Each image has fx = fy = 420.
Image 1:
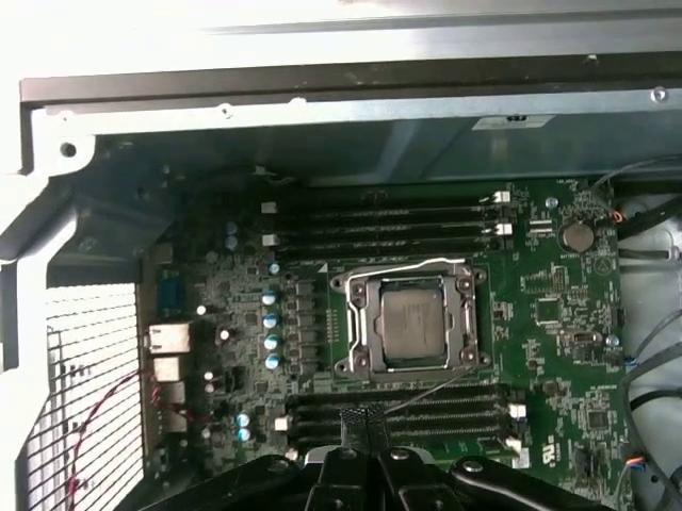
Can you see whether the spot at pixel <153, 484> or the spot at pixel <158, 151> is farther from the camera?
spot at pixel <153, 484>
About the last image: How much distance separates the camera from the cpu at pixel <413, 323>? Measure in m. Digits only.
0.27
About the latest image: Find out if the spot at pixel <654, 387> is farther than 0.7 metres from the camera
No
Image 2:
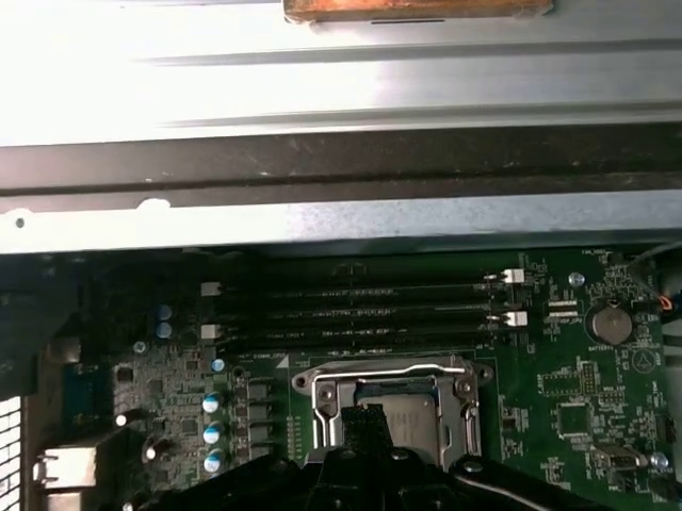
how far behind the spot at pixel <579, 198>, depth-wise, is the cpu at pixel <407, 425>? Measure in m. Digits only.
0.14
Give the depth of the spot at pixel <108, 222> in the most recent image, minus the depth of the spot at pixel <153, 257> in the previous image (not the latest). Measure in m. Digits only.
-0.18
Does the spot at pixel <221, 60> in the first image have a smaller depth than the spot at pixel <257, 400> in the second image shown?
Yes
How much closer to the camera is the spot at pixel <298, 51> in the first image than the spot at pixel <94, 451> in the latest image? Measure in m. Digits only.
0.05
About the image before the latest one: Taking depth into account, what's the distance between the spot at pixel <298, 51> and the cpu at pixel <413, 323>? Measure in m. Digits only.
0.19
